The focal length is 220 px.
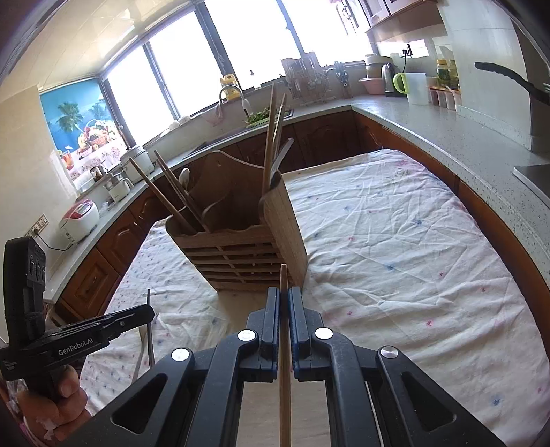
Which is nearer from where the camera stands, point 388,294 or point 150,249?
point 388,294

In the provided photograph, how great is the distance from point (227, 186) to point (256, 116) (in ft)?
4.120

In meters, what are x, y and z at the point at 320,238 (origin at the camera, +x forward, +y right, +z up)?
(0.335, 0.072, -0.023)

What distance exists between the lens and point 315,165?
127.5 centimetres

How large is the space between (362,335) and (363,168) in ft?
1.258

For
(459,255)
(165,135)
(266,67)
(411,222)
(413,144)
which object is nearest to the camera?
(459,255)

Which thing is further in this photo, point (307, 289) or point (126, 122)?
point (126, 122)

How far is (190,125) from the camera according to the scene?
1703 mm

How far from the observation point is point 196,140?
1773mm

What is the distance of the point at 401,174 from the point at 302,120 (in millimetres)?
882

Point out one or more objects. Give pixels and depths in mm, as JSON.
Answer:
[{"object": "grey counter", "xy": [451, 137], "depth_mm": 358}, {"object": "wooden chopstick", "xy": [284, 273], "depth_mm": 141}, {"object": "slatted wooden utensil holder", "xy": [238, 249], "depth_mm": 235}]

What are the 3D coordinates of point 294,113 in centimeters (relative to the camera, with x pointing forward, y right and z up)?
(122.0, 11.7, 68.9)

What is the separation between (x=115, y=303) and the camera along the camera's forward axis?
15.46 inches

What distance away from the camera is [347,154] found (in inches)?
47.23

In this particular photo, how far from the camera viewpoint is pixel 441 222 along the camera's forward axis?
0.257 meters

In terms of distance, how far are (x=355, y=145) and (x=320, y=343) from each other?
1.289 meters

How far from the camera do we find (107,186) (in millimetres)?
1243

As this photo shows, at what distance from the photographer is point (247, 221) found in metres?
0.272
